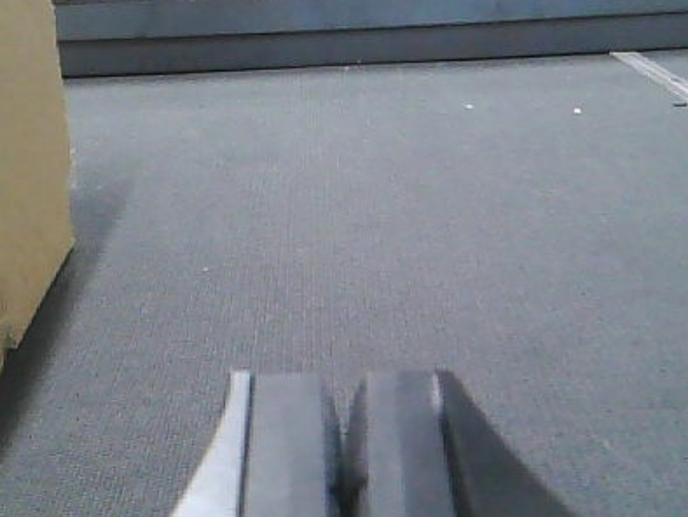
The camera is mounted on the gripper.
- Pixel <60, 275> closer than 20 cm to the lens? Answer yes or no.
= no
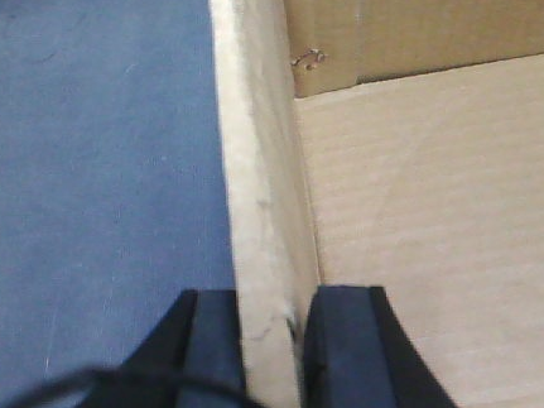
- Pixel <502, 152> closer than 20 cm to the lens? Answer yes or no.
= no
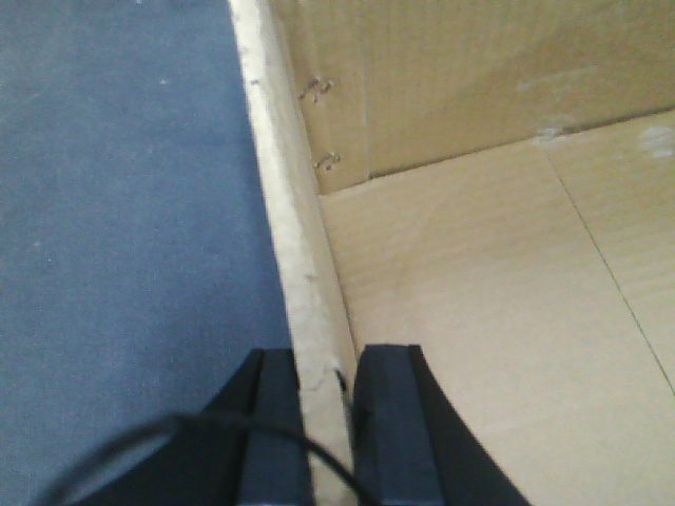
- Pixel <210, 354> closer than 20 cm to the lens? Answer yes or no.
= no
